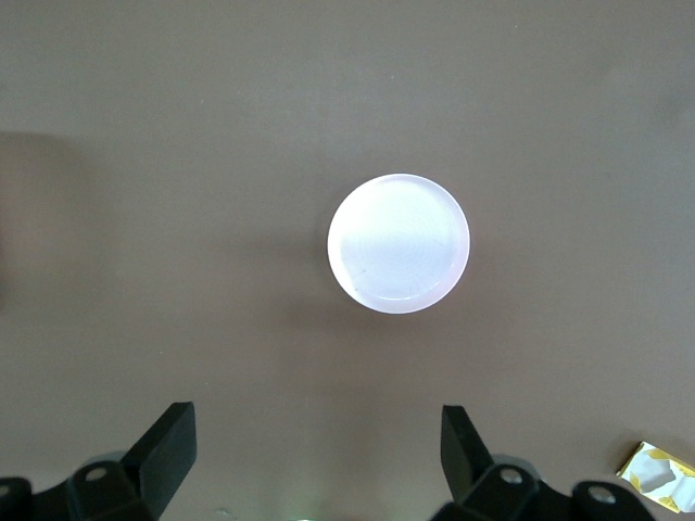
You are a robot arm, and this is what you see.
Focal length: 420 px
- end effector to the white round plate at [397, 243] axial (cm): 40.1
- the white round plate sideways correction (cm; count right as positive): 7.8
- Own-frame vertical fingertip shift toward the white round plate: up
